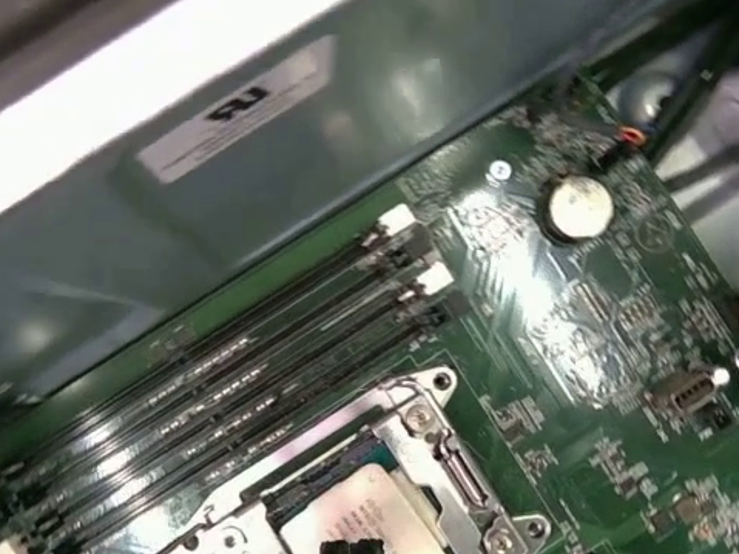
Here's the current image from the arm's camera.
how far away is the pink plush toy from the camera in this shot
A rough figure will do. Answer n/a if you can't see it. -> n/a
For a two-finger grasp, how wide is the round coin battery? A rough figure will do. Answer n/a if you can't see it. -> Maybe 2 centimeters.
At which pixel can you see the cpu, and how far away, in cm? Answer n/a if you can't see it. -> (395, 523), 19 centimeters
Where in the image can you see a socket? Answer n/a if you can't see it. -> (472, 488)
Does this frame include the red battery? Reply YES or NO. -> NO
